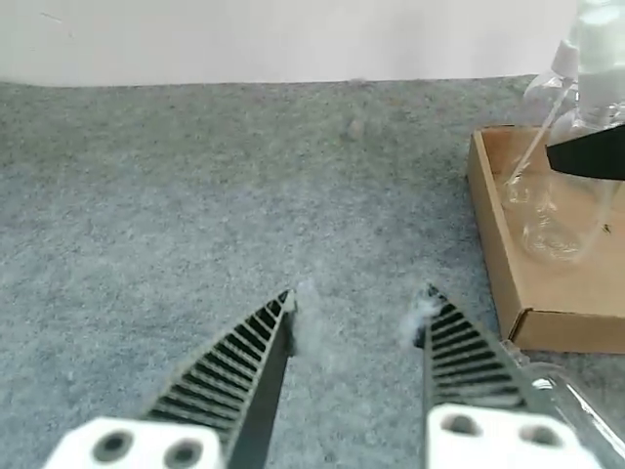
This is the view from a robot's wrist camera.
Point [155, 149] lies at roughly 39.5 centimetres from the camera.
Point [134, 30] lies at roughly 43.9 centimetres from the camera.
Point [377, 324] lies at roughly 26.3 centimetres from the camera.
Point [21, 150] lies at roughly 41.2 centimetres from the camera.
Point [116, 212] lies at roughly 34.6 centimetres from the camera.
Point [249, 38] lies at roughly 43.0 centimetres from the camera.
